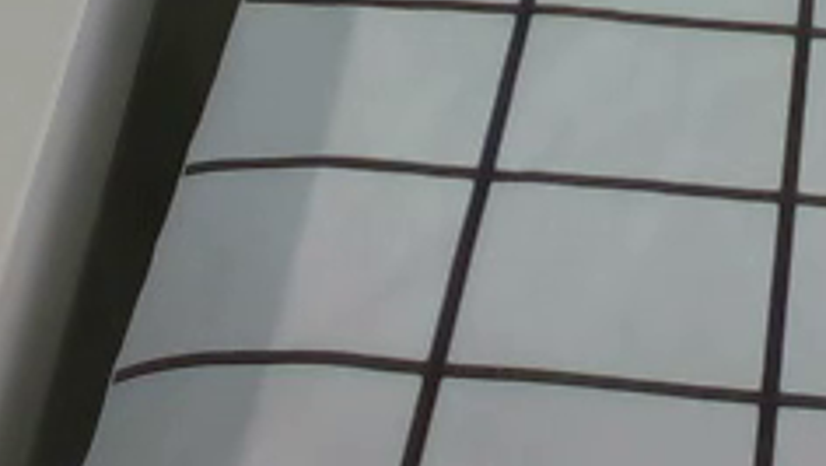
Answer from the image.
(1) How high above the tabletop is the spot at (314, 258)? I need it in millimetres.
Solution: 0 mm.
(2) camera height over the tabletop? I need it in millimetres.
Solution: 249 mm.
